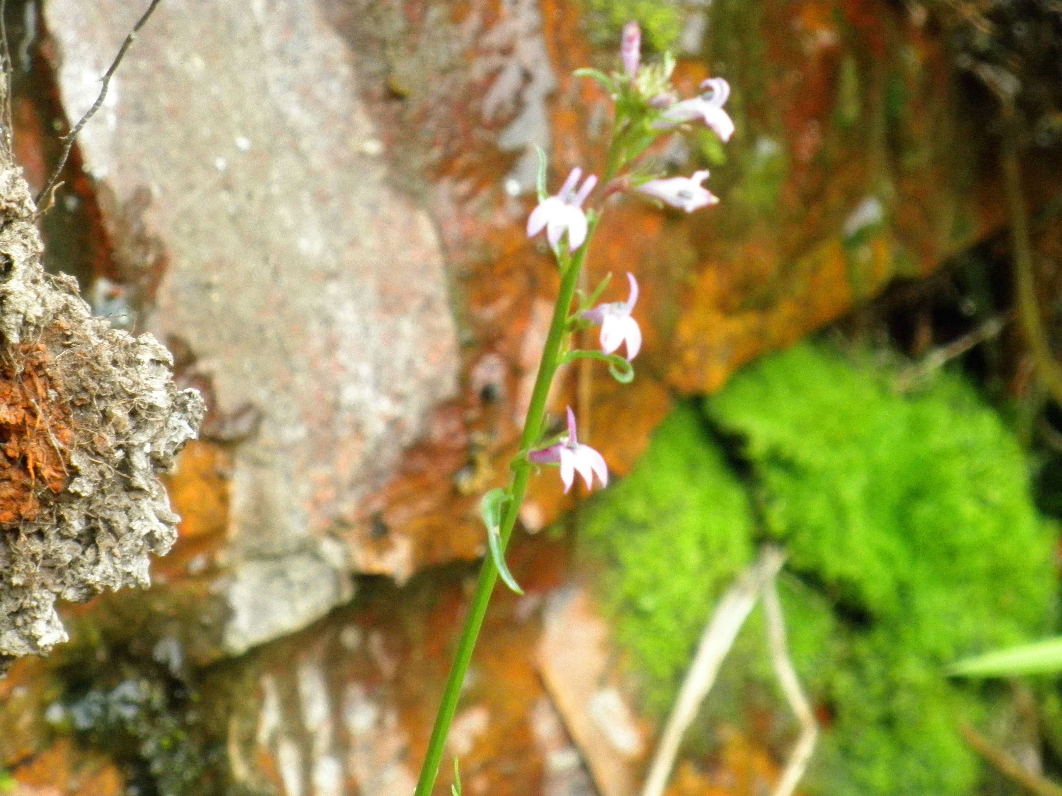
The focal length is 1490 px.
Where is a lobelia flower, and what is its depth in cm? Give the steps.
Location: (618, 323)
Edges: (627, 274), (628, 361)
Apparent size = √((628 - 627)² + (361 - 274)²) = 87 px
Real size ≈ 1.2 cm
Depth = focal length × real size / apparent size = 1490 × 1.2 / 87 = 20.6 cm
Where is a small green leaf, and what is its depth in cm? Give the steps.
Location: (495, 532)
Edges: (491, 489), (517, 593)
Apparent size = √((517 - 491)² + (593 - 489)²) = 107 px
Real size ≈ 1.5 cm
Depth = focal length × real size / apparent size = 1490 × 1.5 / 107 = 20.9 cm
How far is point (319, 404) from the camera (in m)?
0.284
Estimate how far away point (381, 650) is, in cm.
30.7
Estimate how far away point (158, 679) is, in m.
0.279
